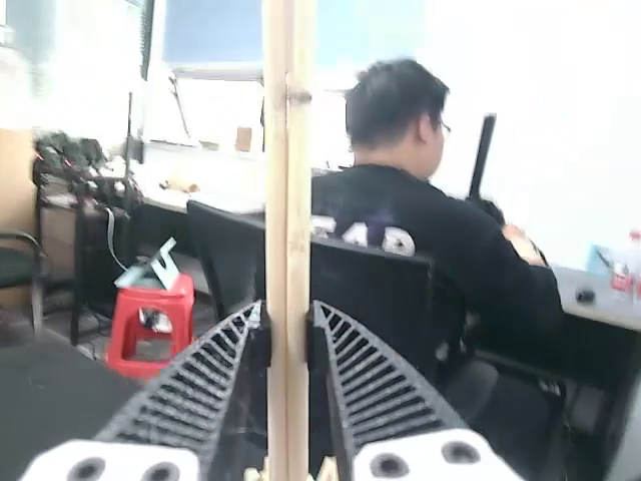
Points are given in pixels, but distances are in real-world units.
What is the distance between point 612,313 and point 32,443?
1340 mm

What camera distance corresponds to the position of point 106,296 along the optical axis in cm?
200.8

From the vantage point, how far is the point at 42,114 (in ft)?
7.786

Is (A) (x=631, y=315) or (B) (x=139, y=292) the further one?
(B) (x=139, y=292)

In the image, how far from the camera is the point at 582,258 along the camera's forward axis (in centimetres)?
172.1

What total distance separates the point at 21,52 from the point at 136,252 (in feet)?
4.047

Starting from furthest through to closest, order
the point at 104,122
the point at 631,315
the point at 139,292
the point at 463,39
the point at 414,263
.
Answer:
the point at 104,122, the point at 463,39, the point at 139,292, the point at 631,315, the point at 414,263

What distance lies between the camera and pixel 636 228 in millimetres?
1628

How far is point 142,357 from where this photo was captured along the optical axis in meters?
1.712

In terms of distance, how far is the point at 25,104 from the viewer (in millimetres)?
2324

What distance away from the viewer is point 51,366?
545 mm

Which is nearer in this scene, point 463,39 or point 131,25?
point 463,39

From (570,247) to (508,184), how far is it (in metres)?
0.336

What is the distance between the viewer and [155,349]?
1.753 metres

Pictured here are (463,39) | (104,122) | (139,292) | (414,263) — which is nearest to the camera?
(414,263)

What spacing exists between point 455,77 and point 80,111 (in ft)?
6.380

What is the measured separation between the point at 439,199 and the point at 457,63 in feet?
4.629

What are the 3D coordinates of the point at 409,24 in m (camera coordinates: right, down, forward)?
(0.425, -0.941, 2.052)

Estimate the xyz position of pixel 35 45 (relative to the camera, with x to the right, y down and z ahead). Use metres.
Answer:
(-1.424, -0.962, 2.322)

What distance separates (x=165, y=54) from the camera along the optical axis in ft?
8.962

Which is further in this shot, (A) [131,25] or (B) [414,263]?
(A) [131,25]

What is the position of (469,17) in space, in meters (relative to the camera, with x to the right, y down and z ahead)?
(0.642, -0.899, 1.896)

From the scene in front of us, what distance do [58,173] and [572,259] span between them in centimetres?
203.3
